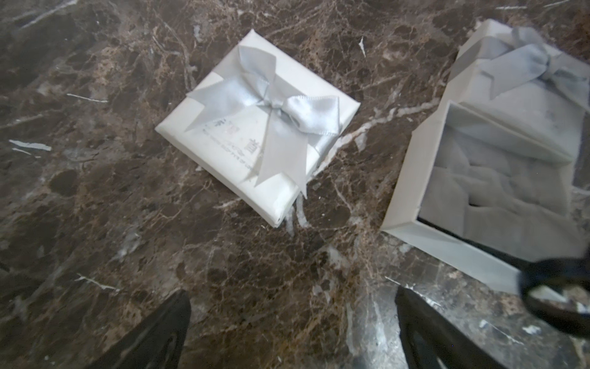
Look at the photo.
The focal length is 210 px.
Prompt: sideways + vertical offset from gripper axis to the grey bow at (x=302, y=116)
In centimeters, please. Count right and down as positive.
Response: (0.4, -7.0)

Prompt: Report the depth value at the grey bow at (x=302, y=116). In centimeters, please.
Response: 9.8

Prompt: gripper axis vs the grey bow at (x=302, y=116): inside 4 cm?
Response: no

